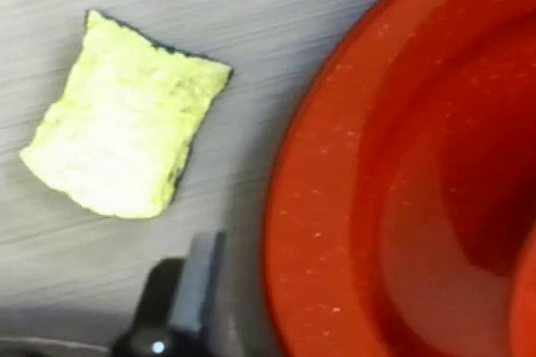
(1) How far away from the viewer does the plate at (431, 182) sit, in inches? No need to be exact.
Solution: It's 12 inches away.
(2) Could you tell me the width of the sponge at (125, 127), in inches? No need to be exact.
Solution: About 2 inches.
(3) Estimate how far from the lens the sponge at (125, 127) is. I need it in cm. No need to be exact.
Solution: The sponge at (125, 127) sits about 29 centimeters away.
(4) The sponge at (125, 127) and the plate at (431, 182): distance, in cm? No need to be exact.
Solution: That's roughly 12 centimeters.
